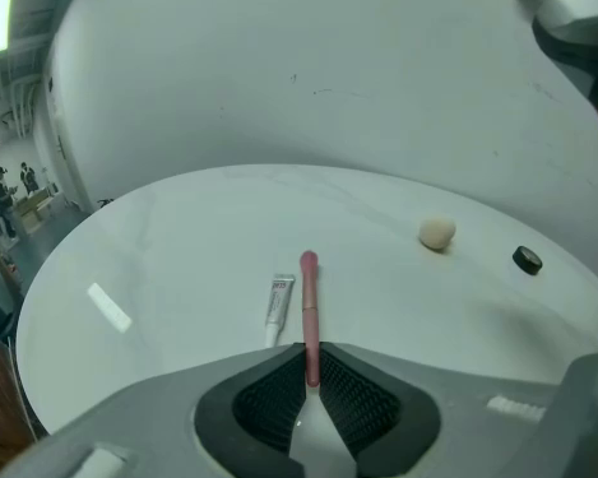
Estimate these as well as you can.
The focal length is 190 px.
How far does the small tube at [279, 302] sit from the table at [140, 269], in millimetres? ~168 mm
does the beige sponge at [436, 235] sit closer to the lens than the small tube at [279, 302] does nope
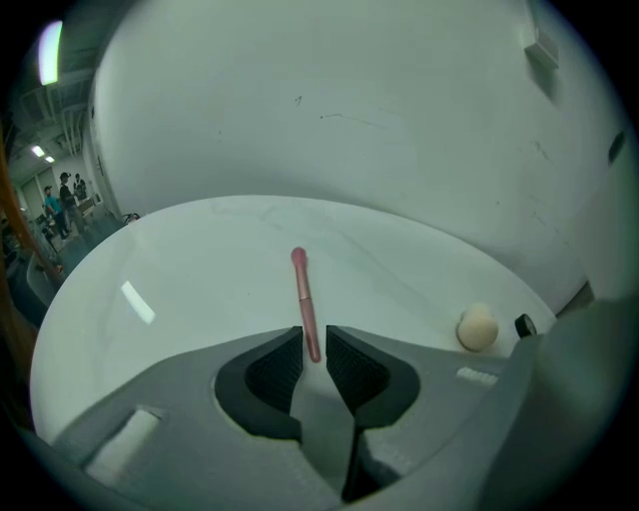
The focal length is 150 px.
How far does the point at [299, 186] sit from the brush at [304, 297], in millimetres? ~311 mm
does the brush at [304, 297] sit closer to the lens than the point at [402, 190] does yep
